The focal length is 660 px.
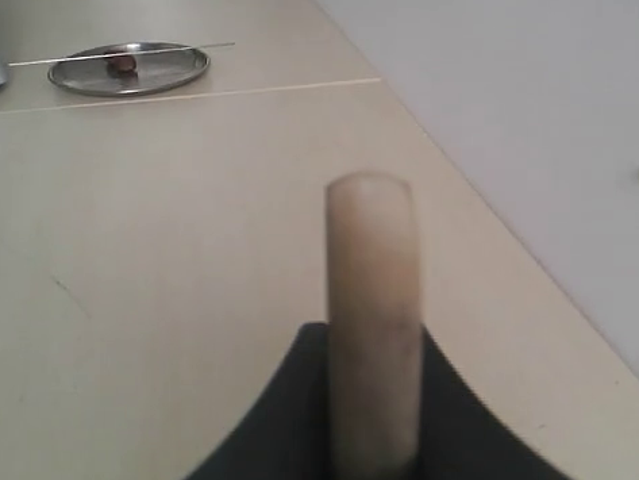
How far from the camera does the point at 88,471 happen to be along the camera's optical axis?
37.3cm

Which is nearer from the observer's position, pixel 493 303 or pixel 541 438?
pixel 541 438

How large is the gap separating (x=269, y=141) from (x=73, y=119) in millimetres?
233

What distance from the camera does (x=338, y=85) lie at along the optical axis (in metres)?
0.83

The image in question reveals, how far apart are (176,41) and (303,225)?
55.6 centimetres

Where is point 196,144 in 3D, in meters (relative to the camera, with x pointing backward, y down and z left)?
(-0.701, -0.101, 0.129)

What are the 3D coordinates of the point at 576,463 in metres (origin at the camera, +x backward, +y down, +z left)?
(-0.363, 0.119, -0.137)

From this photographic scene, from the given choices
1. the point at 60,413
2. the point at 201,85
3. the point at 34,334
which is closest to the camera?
the point at 60,413

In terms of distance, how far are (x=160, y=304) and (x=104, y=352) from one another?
0.174ft

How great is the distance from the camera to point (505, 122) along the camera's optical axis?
1.730 ft

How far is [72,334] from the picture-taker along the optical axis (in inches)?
18.22

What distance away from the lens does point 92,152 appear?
692mm

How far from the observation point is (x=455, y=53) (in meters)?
0.60

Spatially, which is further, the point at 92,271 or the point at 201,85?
the point at 201,85

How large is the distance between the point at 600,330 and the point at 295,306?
0.679 ft

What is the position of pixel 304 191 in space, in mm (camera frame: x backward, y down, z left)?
(-613, -45, 14)

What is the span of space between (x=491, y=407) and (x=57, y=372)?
26.6 cm

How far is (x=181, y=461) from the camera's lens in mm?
375

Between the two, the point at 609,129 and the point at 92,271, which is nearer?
the point at 609,129

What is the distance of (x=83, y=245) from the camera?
550 mm

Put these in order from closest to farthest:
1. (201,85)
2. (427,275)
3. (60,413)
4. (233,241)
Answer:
(60,413) → (427,275) → (233,241) → (201,85)

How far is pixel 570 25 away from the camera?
16.47 inches

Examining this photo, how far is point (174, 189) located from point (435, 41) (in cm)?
29.4
